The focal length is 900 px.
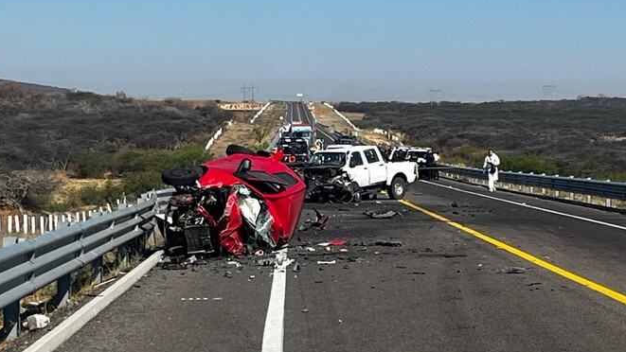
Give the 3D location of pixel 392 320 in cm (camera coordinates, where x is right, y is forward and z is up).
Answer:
(80, 912, -146)

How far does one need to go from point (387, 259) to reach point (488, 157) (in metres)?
24.3

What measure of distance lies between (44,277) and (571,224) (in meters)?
15.0

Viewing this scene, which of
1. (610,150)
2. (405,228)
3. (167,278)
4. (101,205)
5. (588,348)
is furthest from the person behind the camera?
(610,150)

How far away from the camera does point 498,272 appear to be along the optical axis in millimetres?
12599

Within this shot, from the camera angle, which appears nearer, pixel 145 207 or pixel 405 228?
pixel 145 207

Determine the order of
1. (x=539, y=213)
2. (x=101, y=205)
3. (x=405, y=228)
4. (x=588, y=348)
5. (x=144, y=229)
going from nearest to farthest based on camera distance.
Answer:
(x=588, y=348) < (x=144, y=229) < (x=405, y=228) < (x=539, y=213) < (x=101, y=205)

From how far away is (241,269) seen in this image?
43.3 ft

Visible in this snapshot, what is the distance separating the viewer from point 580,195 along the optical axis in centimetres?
3495

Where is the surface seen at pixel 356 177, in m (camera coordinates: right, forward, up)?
(1.45, 29.93, -0.05)

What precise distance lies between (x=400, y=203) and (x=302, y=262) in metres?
15.5

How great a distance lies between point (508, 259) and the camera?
1405 centimetres

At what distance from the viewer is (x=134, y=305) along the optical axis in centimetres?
1010

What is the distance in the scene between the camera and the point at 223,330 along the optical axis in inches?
342

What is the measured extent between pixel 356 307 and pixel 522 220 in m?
13.0

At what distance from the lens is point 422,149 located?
52542 mm

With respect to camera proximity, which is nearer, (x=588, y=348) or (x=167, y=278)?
(x=588, y=348)

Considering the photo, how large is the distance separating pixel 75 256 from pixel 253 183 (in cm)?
517

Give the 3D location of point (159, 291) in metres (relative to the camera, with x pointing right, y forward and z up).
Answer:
(-1.90, 11.12, -1.43)

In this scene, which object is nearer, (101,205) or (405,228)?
(405,228)

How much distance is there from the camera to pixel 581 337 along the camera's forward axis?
8200 mm

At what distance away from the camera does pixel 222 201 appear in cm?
1416

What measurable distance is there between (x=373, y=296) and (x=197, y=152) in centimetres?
4060
